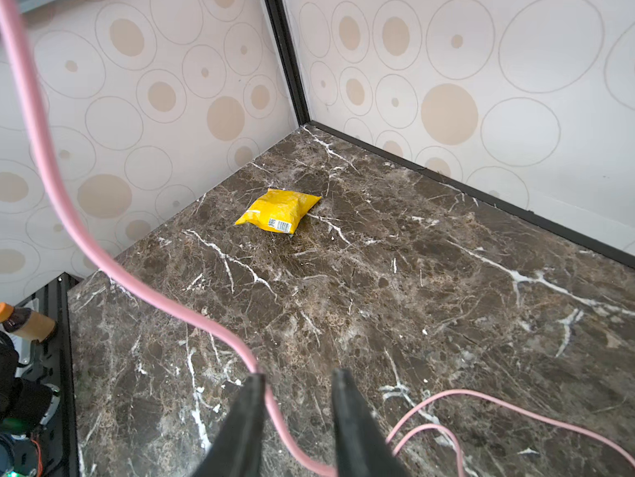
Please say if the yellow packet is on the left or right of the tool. left
